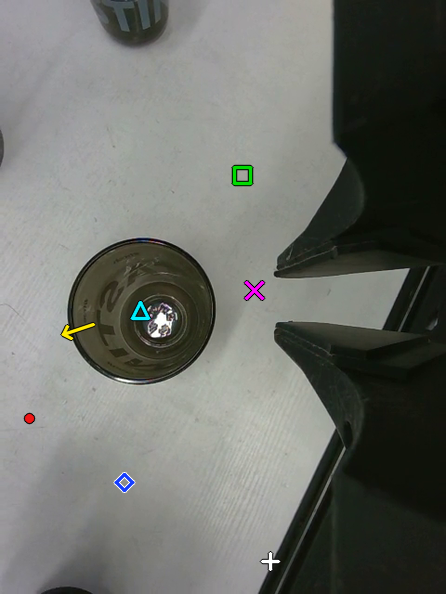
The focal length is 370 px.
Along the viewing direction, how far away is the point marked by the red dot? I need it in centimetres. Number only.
29.7
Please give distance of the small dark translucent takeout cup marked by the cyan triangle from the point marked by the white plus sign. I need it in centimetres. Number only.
23.0
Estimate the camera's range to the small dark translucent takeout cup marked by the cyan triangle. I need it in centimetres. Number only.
30.8
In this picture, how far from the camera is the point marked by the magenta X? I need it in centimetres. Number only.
31.8
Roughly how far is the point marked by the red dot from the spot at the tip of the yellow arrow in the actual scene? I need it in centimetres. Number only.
7.3
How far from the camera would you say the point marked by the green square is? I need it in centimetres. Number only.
33.1
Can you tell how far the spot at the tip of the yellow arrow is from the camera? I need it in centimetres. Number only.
30.6
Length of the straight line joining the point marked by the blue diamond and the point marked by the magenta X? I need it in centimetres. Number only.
19.1
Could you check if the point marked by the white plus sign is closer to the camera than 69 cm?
yes
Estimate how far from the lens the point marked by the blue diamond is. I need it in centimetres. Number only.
29.4
